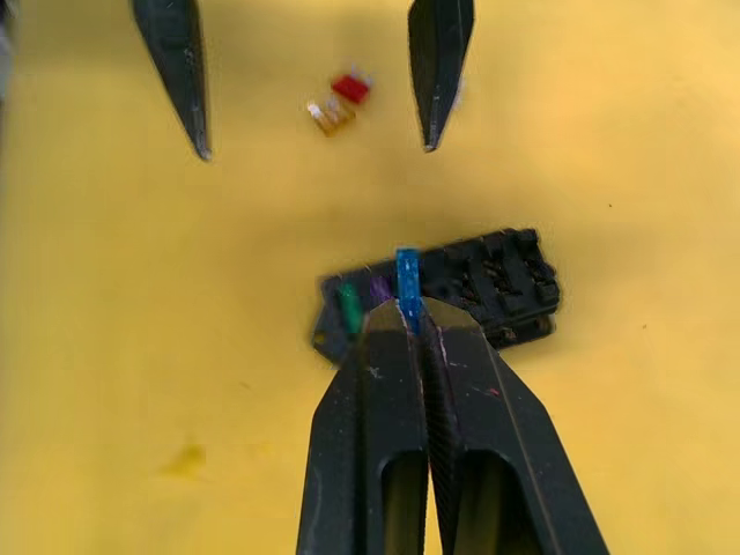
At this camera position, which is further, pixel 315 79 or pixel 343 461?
pixel 315 79

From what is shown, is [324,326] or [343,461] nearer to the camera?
[343,461]

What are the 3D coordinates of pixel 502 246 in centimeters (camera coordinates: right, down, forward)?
(5.2, -1.1, 17.8)

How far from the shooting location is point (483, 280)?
17.7cm

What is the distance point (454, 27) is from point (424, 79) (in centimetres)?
1.7

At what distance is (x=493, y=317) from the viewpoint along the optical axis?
17.4 centimetres

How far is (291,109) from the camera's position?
0.230m

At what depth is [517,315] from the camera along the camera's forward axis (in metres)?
0.174

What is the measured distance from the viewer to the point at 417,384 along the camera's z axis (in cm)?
6.7

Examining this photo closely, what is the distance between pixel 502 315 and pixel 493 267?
0.019 meters

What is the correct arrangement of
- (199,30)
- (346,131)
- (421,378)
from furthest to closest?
(346,131), (199,30), (421,378)

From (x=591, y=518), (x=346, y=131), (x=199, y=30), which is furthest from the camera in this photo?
(x=346, y=131)

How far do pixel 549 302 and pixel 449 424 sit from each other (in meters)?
0.129

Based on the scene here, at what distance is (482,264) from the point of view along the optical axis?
0.179m

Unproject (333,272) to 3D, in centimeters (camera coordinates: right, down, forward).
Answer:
(-1.8, -0.2, 20.6)

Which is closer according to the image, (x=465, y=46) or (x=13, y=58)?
(x=465, y=46)

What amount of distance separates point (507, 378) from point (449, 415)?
0.041 feet

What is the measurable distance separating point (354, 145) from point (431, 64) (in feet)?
0.302

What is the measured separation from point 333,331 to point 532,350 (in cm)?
9.0

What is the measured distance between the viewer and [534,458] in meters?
0.059

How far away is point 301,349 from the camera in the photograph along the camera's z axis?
0.195m

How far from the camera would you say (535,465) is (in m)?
0.059

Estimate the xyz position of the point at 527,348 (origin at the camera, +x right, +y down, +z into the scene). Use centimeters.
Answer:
(7.0, 3.3, 20.2)
